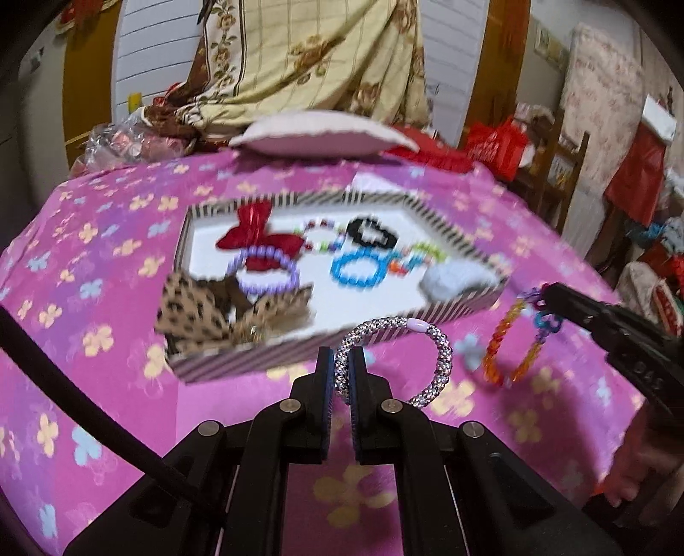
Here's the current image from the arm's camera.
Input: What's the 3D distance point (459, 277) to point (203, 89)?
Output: The distance is about 1066 millimeters.
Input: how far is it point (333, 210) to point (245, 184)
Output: Around 194 millimeters, point to point.
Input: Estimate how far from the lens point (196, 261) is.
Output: That's 263 millimeters.
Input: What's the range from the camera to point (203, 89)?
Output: I'd say 673 millimeters.
